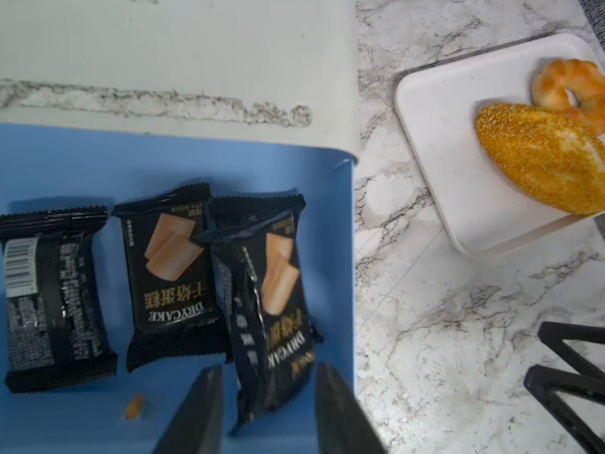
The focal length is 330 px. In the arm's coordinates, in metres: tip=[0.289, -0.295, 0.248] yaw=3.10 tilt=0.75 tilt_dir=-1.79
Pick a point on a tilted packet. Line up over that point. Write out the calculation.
Tilted packet: pixel (243, 304)
Going straight down, the gripper lands at: (246, 354)
Error right in the image ≈ -0.002 m
Error up in the image ≈ 0.019 m
Image right, in the arm's axes = (cos(yaw), sin(yaw)) = (cos(3.10), sin(3.10)) = (-0.999, 0.042)
Image up, in the arm's axes = (-sin(yaw), cos(yaw)) = (-0.042, -0.999)
Move = error right · image right + error up · image up = -0.002 · (-0.999, 0.042) + 0.019 · (-0.042, -0.999) = (0.001, -0.019) m
Target = tip + move = (0.289, -0.295) + (0.001, -0.019) = (0.290, -0.314) m
Length of the move = √(0.001² + (-0.019)²) = 0.019 m
Lined up already (within 0.02 m)? 0.019 < 0.02, so yes
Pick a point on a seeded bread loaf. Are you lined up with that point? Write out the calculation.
Seeded bread loaf: pixel (546, 163)
Going straight down, the gripper lands at: (246, 354)
Error right in the image ≈ 0.330 m
Error up in the image ≈ 0.144 m
Image right, in the arm's axes = (cos(yaw), sin(yaw)) = (cos(3.10), sin(3.10)) = (-0.999, 0.042)
Image up, in the arm's axes = (-sin(yaw), cos(yaw)) = (-0.042, -0.999)
Move = error right · image right + error up · image up = 0.330 · (-0.999, 0.042) + 0.144 · (-0.042, -0.999) = (-0.336, -0.130) m
Target = tip + move = (0.289, -0.295) + (-0.336, -0.130) = (-0.047, -0.425) m
Length of the move = √((-0.336)² + (-0.130)²) = 0.360 m
Lined up (within 0.02 m)? 0.360 ≥ 0.02, so no
